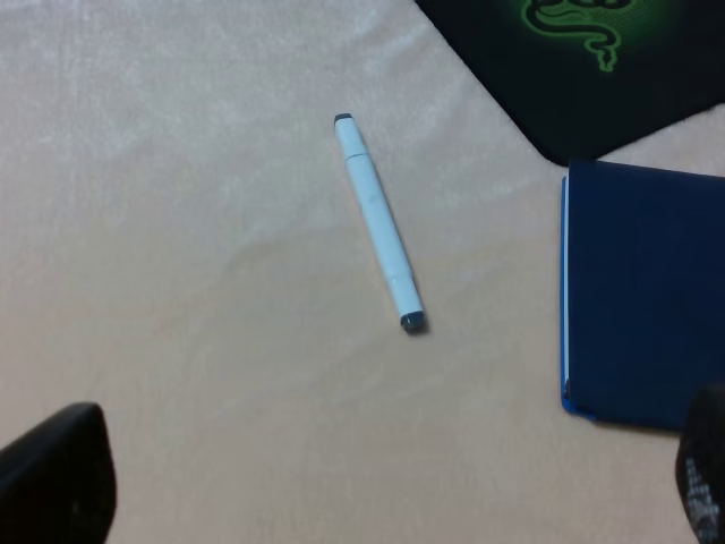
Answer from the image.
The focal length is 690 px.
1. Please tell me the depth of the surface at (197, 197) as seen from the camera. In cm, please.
42.1cm
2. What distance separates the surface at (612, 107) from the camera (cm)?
47.0cm
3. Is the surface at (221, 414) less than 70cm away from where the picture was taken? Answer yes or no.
yes
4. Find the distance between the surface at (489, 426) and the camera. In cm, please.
35.4cm
